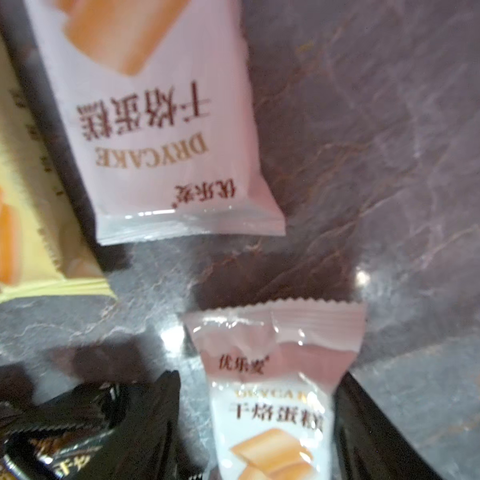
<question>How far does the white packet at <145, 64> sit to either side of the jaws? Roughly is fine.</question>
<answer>Just about 0.02 m to the left.</answer>
